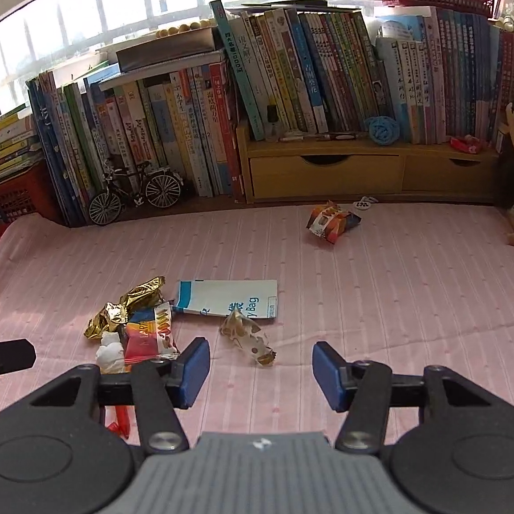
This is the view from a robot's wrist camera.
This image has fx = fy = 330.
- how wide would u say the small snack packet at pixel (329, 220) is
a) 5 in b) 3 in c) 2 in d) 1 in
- c
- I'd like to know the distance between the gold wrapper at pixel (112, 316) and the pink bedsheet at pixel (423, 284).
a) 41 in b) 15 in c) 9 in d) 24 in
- b
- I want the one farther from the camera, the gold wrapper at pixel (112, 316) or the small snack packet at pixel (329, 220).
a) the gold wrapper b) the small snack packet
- b
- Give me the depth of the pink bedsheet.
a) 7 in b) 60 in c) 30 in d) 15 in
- d
